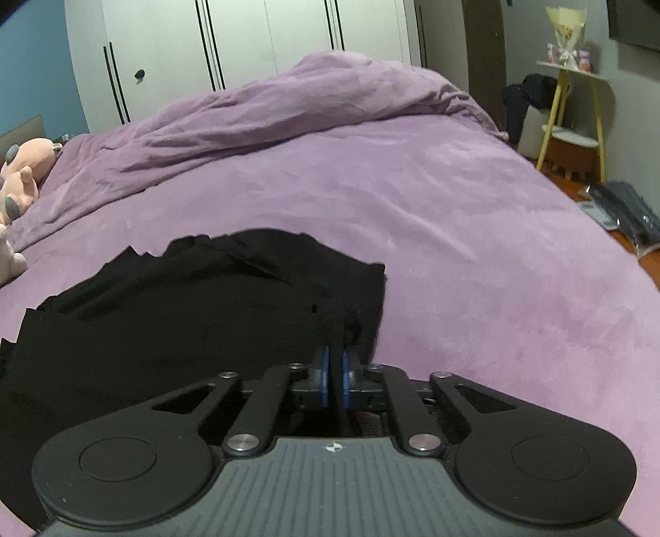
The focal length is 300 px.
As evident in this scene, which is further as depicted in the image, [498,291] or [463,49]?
[463,49]

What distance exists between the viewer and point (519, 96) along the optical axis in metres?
1.49

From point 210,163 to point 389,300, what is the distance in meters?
0.60

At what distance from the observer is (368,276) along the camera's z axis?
0.22m

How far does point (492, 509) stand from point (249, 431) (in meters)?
0.05

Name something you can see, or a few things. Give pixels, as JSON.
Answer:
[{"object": "yellow-legged side table", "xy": [573, 108]}, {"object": "floor", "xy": [649, 266]}]

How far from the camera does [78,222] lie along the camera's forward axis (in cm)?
58.4

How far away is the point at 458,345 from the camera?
0.571 ft

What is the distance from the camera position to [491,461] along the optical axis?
0.05 meters

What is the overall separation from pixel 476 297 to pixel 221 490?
20.0 cm

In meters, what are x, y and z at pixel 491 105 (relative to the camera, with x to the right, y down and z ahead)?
(1.637, -1.787, 2.503)

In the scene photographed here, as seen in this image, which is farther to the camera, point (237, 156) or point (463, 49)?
point (463, 49)

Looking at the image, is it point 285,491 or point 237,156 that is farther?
point 237,156

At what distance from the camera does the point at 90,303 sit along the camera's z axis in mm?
258

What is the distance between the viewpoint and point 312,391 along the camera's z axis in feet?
0.30

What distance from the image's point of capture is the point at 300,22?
1.40m

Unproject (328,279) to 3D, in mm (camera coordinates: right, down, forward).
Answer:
(-3, 0, 228)

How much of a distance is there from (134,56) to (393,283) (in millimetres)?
2420
